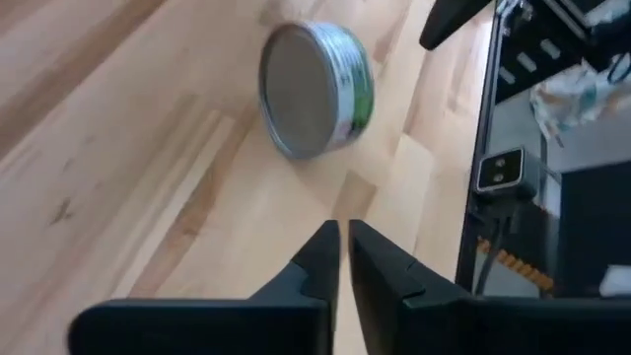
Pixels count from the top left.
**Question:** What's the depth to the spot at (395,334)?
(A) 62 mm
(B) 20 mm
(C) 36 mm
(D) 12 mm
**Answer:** (A) 62 mm

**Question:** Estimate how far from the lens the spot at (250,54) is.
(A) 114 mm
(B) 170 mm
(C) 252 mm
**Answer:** (C) 252 mm

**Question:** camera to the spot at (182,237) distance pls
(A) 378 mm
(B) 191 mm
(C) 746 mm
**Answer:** (B) 191 mm

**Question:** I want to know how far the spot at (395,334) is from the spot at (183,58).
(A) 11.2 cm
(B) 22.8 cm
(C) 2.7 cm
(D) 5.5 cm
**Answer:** (B) 22.8 cm

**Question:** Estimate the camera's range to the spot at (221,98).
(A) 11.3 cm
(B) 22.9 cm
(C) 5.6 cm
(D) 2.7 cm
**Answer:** (B) 22.9 cm

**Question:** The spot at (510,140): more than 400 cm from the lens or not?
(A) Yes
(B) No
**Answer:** (B) No

